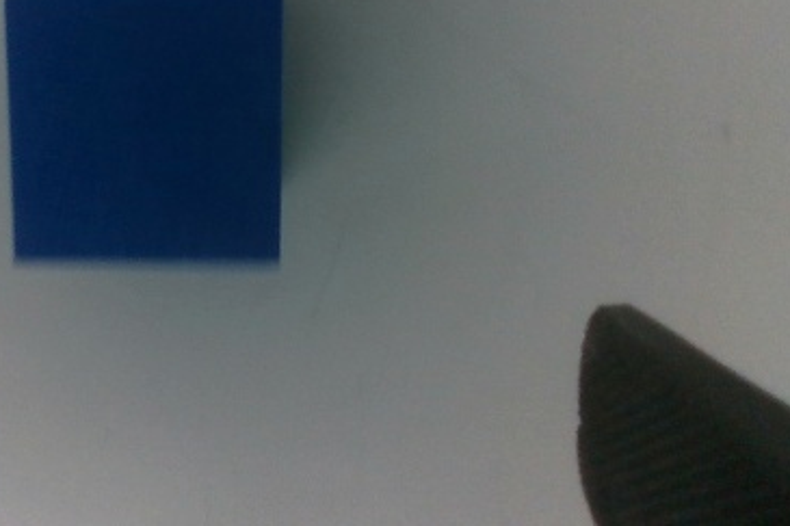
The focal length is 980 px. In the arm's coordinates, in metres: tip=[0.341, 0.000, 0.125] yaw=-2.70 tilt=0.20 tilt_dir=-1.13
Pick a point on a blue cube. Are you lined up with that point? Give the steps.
Blue cube: at (143, 124)
Where the gripper would land: (276, 233)
Gap right in the image: about -0.023 m
Gap up in the image: about 0.022 m
Image right, in the arm's axes = (cos(yaw), sin(yaw)) = (cos(-2.70), sin(-2.70)) = (-0.904, -0.427)
Image up, in the arm's axes = (-sin(yaw), cos(yaw)) = (0.427, -0.904)
Move = gap right * image right + gap up * image up = -0.023 * (-0.904, -0.427) + 0.022 * (0.427, -0.904) = (0.030, -0.010) m
New position = tip + move = (0.341, 0.000) + (0.030, -0.010) = (0.371, -0.010) m
Length of the move = sqrt(0.030^2 + (-0.010)^2) = 0.032 m
Lined up (within 0.02 m)? 0.032 >= 0.02, so no
